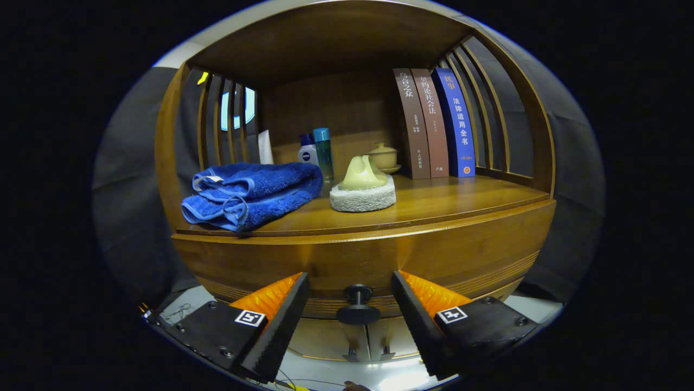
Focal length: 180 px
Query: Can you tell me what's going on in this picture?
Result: A two-fingered gripper faces a wooden cabinet whose open shelf holds a folded towel, some toiletries, a pale yellow object on a light textured base, a lidded cup and three upright books.
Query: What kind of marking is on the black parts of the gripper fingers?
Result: Black-and-white square markers
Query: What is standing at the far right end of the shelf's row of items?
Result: A blue book
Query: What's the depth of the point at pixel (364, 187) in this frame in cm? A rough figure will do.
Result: 18cm
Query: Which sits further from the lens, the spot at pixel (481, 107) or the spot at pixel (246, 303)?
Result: The spot at pixel (481, 107)
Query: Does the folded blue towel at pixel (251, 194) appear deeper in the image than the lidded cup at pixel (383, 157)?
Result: No
